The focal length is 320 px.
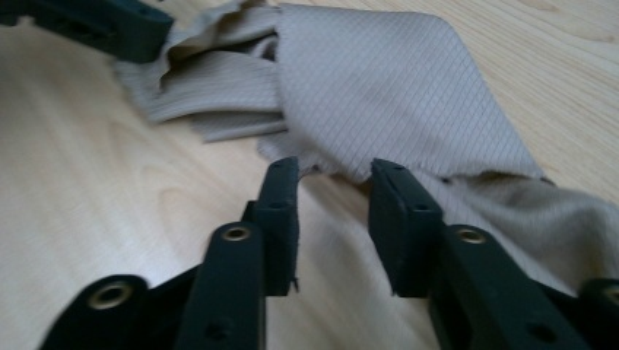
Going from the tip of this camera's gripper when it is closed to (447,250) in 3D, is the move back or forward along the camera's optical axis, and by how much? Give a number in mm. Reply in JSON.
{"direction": "back", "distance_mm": 46}

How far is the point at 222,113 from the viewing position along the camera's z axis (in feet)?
0.480

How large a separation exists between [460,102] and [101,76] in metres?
0.169

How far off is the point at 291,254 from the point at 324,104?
0.176ft

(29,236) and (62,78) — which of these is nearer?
(29,236)

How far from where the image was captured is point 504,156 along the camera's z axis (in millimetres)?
101

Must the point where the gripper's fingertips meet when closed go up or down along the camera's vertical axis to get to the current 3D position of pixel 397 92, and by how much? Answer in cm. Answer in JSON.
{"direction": "up", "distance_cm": 3.4}

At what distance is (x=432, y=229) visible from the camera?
71 millimetres

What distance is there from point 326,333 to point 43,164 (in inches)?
5.58

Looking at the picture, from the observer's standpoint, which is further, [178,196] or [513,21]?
[513,21]

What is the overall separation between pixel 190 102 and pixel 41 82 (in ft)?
0.291

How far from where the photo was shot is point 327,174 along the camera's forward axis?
135 mm

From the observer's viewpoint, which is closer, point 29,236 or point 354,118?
point 354,118

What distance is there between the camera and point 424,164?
0.101m

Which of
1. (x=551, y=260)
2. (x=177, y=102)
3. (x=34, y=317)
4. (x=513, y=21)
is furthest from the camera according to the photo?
(x=513, y=21)

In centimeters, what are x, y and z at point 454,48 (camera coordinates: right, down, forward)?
(5.3, -4.6, 11.6)

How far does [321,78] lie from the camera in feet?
0.359

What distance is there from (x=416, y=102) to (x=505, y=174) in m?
0.036

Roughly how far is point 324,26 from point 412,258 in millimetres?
90

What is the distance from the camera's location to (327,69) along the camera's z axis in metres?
0.111

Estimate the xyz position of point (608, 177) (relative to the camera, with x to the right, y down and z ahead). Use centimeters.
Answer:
(12.9, 0.1, 13.6)

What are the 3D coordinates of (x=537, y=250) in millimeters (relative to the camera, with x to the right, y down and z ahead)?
(67, 22, 93)

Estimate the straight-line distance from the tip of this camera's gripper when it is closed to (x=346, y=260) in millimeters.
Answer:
28

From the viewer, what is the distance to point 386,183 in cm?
8.4

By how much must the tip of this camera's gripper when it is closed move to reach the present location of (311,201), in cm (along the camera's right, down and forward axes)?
(-0.8, 0.5, 1.9)

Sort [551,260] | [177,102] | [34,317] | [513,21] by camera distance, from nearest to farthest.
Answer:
[551,260] → [34,317] → [177,102] → [513,21]

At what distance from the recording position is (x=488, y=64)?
0.537ft
